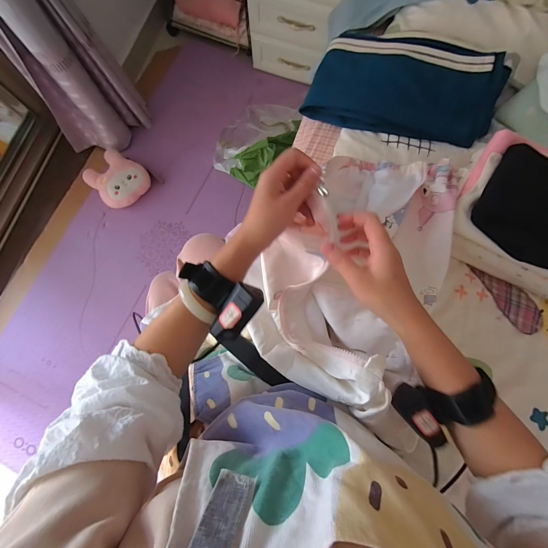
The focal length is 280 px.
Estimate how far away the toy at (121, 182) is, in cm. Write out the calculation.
Edge pixels: (105, 150), (145, 193)
Actual span ≈ 22.8 cm
Apparent span = √((145 - 105)² + (193 - 150)²) = 59 px
Depth = focal length · actual span / apparent span = 280 · 22.8 / 59 = 108.2 cm
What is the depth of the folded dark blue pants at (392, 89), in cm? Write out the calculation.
Edge pixels: (315, 72), (496, 102)
Actual span ≈ 38.1 cm
Apparent span = √((496 - 315)² + (102 - 72)²) = 183 px
Depth = focal length · actual span / apparent span = 280 · 38.1 / 183 = 58.3 cm
